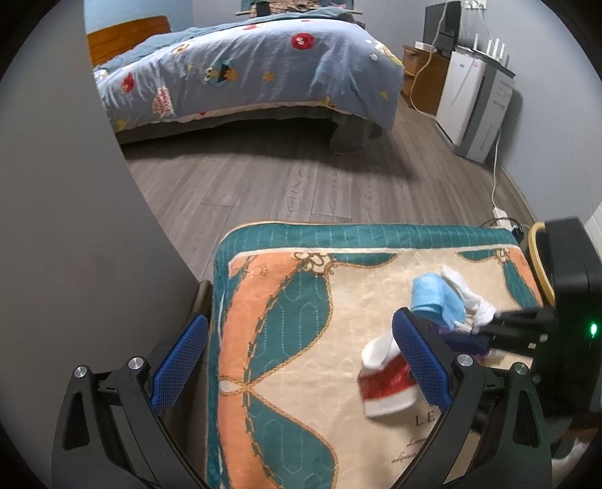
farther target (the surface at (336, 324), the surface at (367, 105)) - The surface at (367, 105)
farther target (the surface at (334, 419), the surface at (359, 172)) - The surface at (359, 172)
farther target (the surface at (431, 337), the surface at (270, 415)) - The surface at (270, 415)
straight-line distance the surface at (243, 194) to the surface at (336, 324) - 0.575 metres
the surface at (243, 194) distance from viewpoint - 0.710 metres
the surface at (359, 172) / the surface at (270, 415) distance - 0.789 metres
